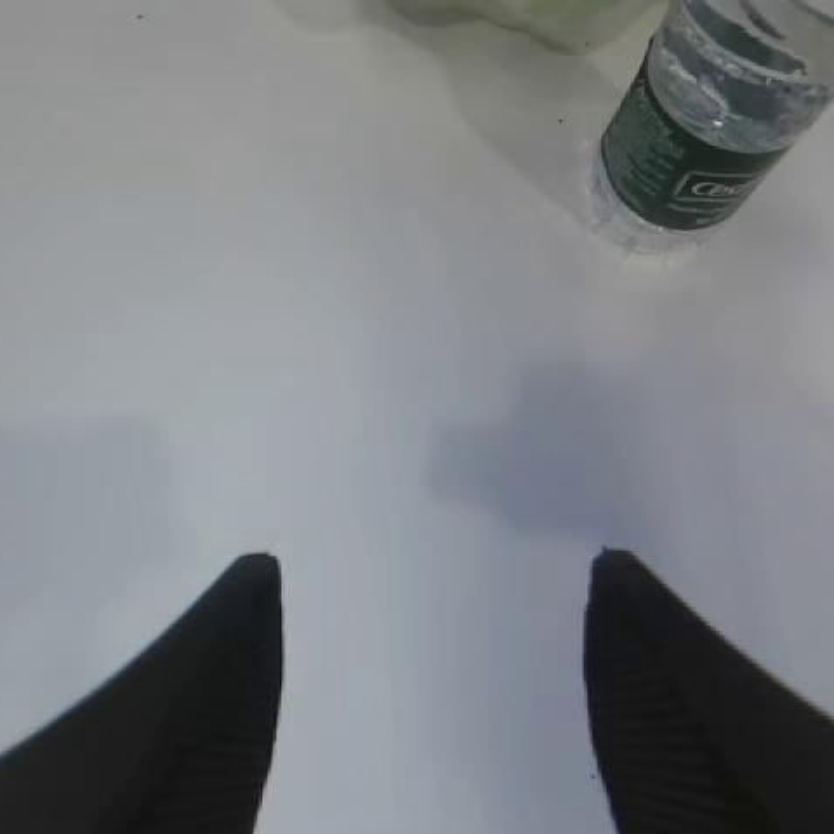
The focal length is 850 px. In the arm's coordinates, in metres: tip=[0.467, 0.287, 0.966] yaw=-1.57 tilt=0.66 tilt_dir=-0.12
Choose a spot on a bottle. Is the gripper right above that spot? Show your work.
Bottle: pixel (737, 77)
Where the gripper would land: (377, 632)
Error right in the picture ≈ 0.099 m
Error up in the picture ≈ 0.159 m
Picture right, in the arm's axes = (cos(yaw), sin(yaw)) = (cos(-1.57), sin(-1.57)) = (0.001, -1.000)
Picture up, in the arm's axes = (-sin(yaw), cos(yaw)) = (1.000, 0.001)
Move = error right · picture right + error up · picture up = 0.099 · (0.001, -1.000) + 0.159 · (1.000, 0.001) = (0.159, -0.099) m
Target = tip + move = (0.467, 0.287) + (0.159, -0.099) = (0.626, 0.188) m
Length of the move = √(0.159² + (-0.099)²) = 0.187 m
Lined up (within 0.02 m)? 0.187 ≥ 0.02, so no
